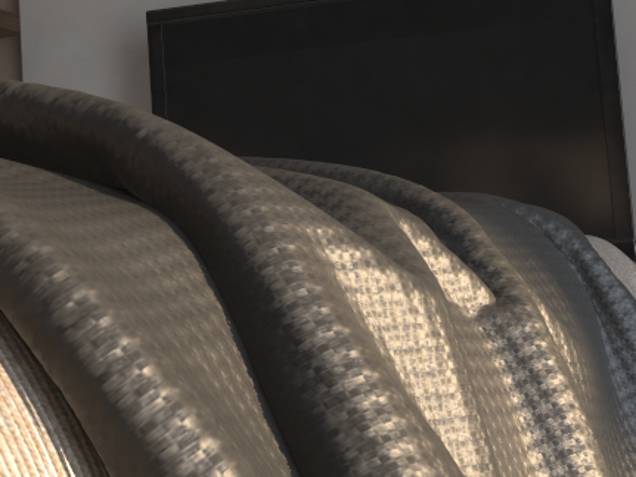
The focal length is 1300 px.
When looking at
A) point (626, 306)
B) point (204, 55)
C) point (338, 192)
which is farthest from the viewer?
point (204, 55)

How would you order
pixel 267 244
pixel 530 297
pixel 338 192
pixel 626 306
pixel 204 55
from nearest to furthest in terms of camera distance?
pixel 267 244 → pixel 338 192 → pixel 530 297 → pixel 626 306 → pixel 204 55

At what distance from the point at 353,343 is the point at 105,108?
5.2 inches

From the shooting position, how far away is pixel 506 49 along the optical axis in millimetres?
2809

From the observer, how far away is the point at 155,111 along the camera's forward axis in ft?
10.1

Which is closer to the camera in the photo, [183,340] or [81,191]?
[183,340]

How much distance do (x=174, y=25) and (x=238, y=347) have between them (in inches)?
107

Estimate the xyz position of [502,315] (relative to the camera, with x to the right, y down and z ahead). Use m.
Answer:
(0.08, 0.03, 0.59)

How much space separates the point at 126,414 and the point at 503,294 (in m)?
0.28

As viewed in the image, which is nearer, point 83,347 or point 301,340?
point 83,347

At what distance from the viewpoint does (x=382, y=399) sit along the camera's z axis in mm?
419

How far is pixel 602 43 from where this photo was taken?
2.73 meters

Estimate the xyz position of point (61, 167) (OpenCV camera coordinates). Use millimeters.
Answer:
(-97, -27, 503)

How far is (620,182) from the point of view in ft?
8.93

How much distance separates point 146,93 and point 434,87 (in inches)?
30.9

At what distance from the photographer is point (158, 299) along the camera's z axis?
0.41m

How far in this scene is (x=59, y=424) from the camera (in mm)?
369

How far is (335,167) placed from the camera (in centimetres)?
69

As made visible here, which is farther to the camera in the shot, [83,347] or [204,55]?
[204,55]

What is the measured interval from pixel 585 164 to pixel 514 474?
2292mm

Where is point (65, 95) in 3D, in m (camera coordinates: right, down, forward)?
(-0.09, -0.05, 0.49)

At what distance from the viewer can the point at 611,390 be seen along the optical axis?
73 cm

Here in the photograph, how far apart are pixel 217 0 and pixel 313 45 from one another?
1.18ft
